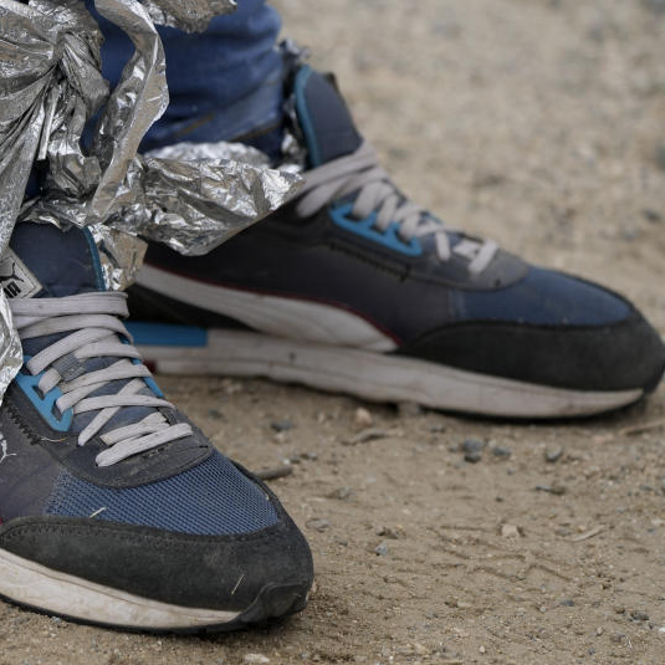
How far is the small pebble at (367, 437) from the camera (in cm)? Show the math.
Edge pixels: (346, 441), (388, 433)
Physical size: about 2.1 cm
Size in the image = sqrt((388 - 346)^2 + (441 - 433)^2) = 43 px
Focal length: about 5320 px
Distance from the camera = focal length * physical size / size in the image = 5320 * 2.1 / 43 = 259.8 cm
